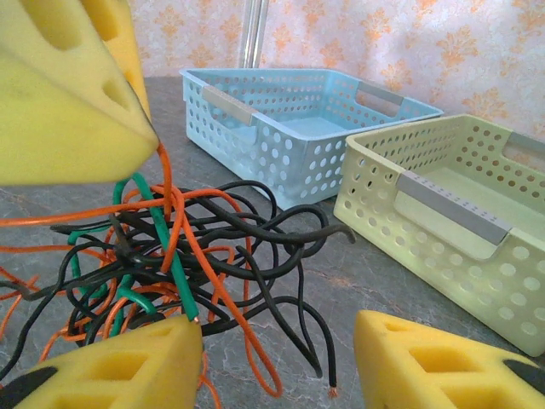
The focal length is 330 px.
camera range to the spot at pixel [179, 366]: 8 centimetres
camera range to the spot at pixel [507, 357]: 6 centimetres
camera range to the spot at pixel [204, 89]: 34 centimetres
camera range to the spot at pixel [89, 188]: 30 centimetres
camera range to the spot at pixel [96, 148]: 6 centimetres
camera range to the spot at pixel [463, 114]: 46 centimetres
